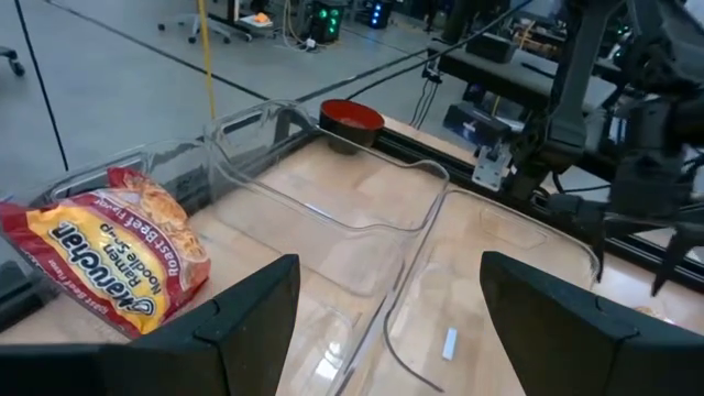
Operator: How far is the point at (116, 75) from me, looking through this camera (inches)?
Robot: About 96.2 inches
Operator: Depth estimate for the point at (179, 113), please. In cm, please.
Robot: About 225.0 centimeters
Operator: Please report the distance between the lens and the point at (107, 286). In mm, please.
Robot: About 233 millimeters
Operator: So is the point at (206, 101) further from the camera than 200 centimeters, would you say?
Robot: Yes
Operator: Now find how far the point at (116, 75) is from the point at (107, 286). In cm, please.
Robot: About 282.6 centimeters
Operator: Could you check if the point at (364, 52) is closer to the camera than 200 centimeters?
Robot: No
